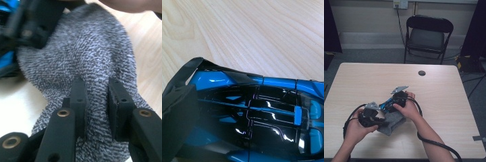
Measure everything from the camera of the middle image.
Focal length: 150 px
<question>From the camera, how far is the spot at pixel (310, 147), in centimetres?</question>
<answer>8.0</answer>
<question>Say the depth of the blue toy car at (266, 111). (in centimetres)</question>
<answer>8.5</answer>
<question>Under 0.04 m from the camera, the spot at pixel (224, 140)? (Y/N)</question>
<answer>N</answer>
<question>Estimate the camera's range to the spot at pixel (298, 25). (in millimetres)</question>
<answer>166</answer>
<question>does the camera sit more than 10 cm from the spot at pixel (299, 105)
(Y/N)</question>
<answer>N</answer>
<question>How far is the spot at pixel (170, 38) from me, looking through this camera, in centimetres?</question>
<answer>18.4</answer>
